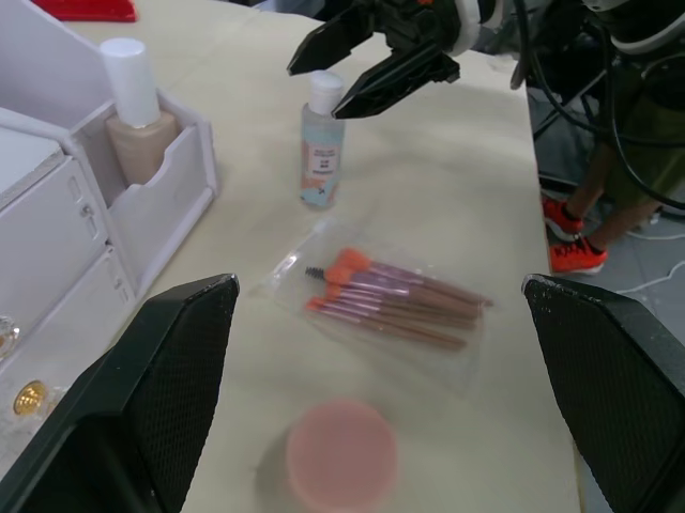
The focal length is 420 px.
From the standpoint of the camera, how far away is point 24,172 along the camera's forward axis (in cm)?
16.3

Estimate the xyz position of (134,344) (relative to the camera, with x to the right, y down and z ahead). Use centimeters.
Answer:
(-3.2, 1.4, 6.4)

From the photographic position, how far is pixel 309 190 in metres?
0.334

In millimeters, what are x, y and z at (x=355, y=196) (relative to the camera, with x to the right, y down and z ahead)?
(12, -50, 368)

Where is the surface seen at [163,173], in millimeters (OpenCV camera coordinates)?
(-111, -50, 262)

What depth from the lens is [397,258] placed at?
1.042 feet

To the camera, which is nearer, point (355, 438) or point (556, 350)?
point (556, 350)

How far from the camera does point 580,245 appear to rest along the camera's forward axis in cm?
120.3

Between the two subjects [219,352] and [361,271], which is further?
[361,271]

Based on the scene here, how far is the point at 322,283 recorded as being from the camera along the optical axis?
296 millimetres

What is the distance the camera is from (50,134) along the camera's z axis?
0.579 feet

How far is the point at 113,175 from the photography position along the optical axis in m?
0.258

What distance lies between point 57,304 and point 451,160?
35.1 cm

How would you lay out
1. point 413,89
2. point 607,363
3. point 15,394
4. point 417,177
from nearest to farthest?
point 607,363 < point 15,394 < point 413,89 < point 417,177

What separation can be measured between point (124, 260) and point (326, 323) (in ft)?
0.408

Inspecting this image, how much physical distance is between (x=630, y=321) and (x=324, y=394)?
19.3cm

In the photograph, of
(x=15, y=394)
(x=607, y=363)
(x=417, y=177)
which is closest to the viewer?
(x=607, y=363)

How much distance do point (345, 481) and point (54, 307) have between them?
155 millimetres

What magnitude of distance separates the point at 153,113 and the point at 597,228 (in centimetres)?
125.1

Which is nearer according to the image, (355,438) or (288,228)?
(355,438)

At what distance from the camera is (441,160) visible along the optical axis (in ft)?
1.369

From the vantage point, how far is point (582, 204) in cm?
119.5

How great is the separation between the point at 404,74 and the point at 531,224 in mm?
184
